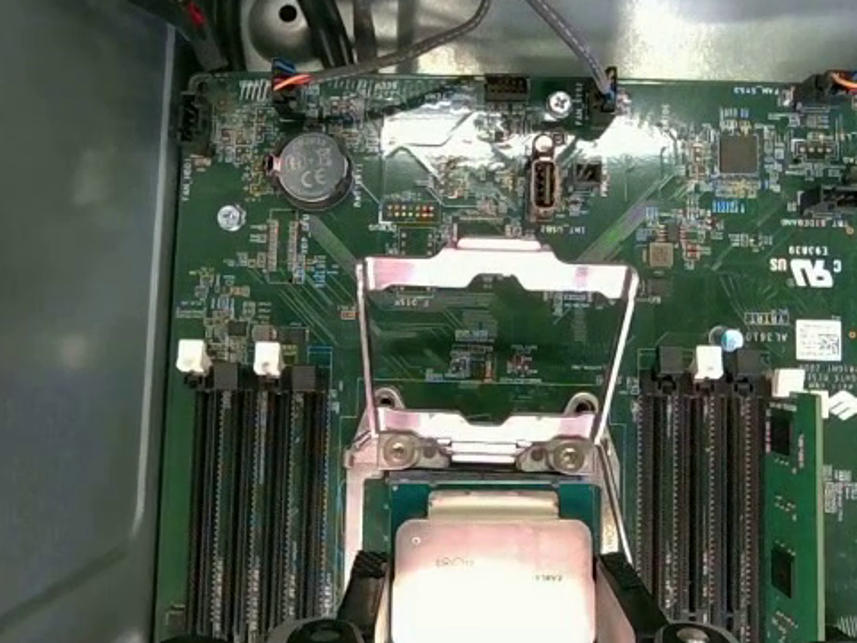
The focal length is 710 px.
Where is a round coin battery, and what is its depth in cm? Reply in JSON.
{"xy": [313, 172], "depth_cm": 20.0}
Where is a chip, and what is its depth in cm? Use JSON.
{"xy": [490, 606], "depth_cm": 14.8}
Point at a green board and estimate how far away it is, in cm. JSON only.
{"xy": [734, 229], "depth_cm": 20.3}
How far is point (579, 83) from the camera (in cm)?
20.8
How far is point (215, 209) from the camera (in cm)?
20.7
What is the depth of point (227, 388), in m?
0.183
